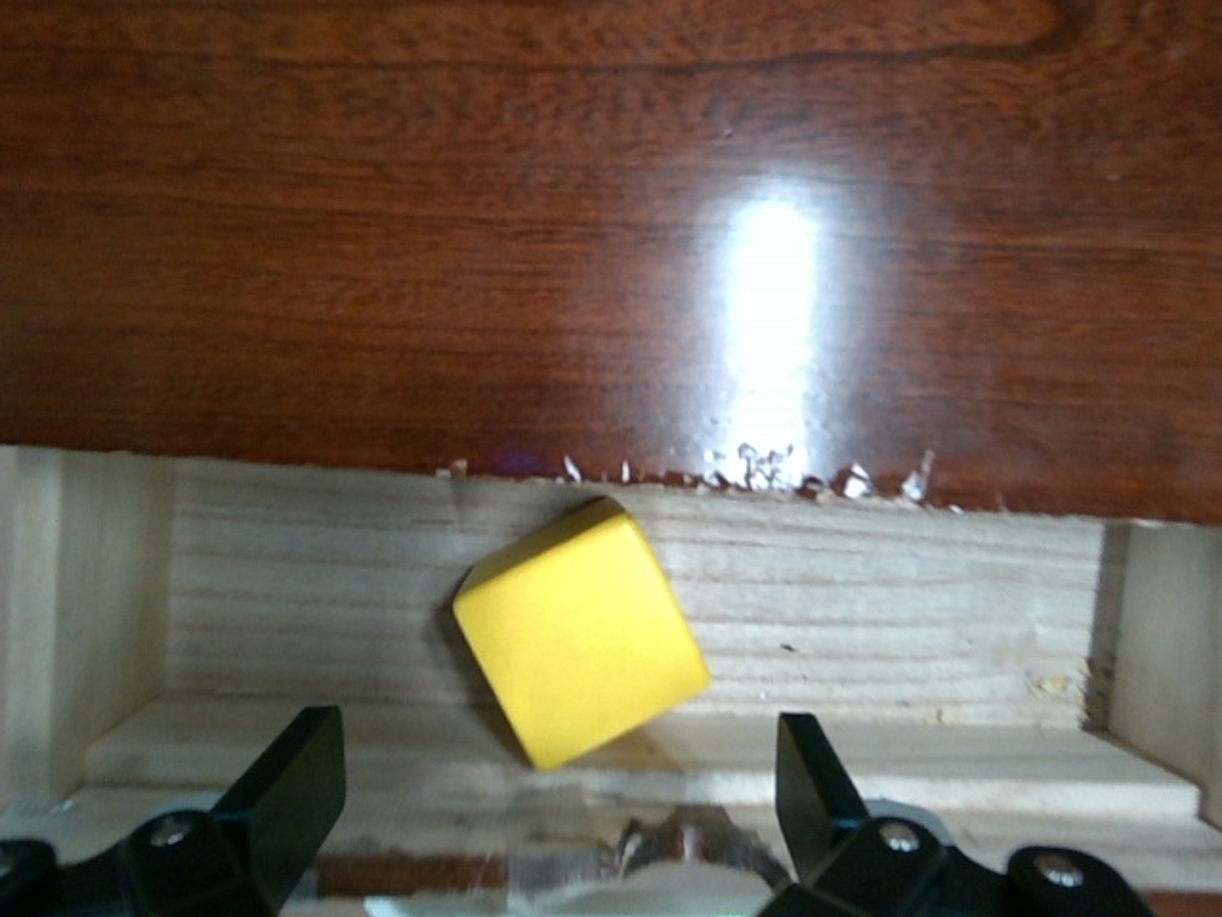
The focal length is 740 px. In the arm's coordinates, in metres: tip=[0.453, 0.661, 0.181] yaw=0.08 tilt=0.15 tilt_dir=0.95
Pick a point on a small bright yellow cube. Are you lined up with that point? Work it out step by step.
Small bright yellow cube: at (579, 631)
Spot straight below the gripper: (564, 705)
Gap right in the picture ≈ 0.003 m
Gap up in the picture ≈ 0.018 m
Picture right, in the arm's axes = (cos(yaw), sin(yaw)) = (cos(0.08), sin(0.08)) = (0.997, 0.080)
Picture up, in the arm's axes = (-sin(yaw), cos(yaw)) = (-0.080, 0.997)
Move = gap right · picture right + gap up · picture up = 0.003 · (0.997, 0.080) + 0.018 · (-0.080, 0.997) = (0.002, 0.018) m
Goal = tip + move = (0.453, 0.661) + (0.002, 0.018) = (0.455, 0.679) m
Distance to move = √(0.002² + 0.018²) = 0.018 m
Lined up (within 0.02 m)? 0.018 < 0.02, so yes
